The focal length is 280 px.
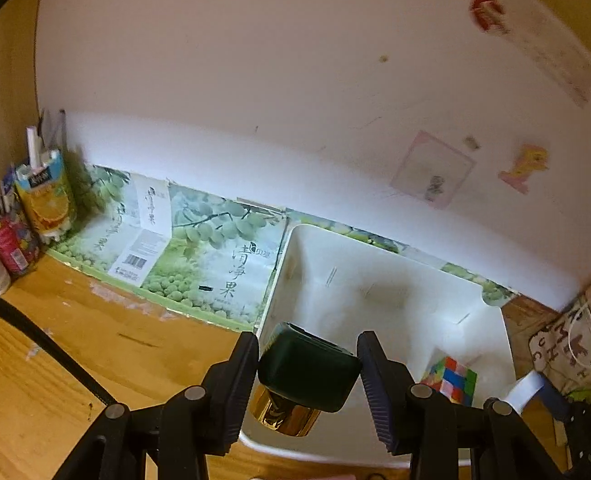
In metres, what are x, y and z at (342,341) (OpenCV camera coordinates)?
(0.057, 0.121, 0.315)

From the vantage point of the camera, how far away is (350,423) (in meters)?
0.24

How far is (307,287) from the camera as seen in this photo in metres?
0.36

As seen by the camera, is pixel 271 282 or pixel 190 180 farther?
pixel 271 282

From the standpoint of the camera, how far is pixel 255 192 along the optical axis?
304 millimetres

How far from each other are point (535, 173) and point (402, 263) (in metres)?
0.20

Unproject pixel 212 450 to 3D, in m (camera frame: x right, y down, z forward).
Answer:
(-0.024, 0.057, 0.058)

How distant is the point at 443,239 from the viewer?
0.976ft

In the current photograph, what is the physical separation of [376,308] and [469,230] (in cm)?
16.4

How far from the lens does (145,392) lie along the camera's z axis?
0.720 ft

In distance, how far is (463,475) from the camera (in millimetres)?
201

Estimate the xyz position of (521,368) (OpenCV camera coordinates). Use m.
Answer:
(0.404, 0.219, 0.334)

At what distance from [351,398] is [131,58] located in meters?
0.44

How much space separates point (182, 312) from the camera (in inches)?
11.69

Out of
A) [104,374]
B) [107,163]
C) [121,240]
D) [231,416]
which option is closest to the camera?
[231,416]

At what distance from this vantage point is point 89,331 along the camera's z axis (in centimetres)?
24.4

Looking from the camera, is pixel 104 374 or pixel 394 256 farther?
pixel 394 256

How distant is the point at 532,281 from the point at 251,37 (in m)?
0.47

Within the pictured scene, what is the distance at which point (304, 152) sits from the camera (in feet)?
0.87

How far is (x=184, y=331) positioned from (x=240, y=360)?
0.741 ft

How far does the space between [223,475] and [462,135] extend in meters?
0.39

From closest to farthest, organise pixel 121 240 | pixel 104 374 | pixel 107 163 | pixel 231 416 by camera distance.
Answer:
pixel 231 416 → pixel 104 374 → pixel 107 163 → pixel 121 240

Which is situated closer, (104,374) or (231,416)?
(231,416)
